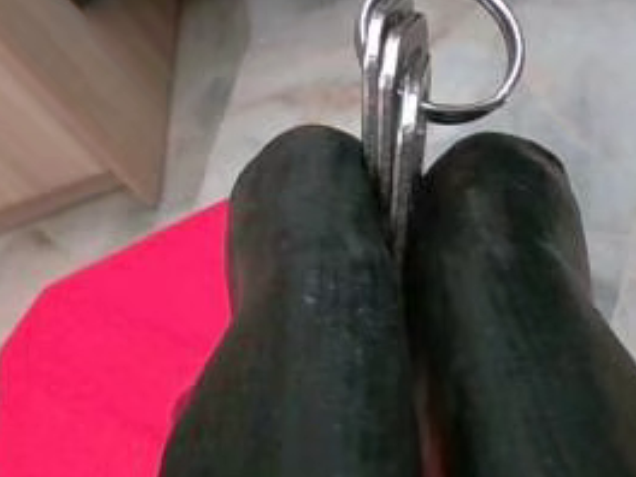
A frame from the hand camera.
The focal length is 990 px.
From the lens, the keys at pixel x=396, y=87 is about 9cm away.
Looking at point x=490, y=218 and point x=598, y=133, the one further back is point x=598, y=133.
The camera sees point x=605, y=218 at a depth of 97cm.
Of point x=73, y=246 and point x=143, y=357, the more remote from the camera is point x=73, y=246.
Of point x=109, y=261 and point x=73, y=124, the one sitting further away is point x=73, y=124.
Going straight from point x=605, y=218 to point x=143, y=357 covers 58cm.
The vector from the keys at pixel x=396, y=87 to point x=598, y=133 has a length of 98cm.
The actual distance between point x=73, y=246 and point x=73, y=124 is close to 22cm.
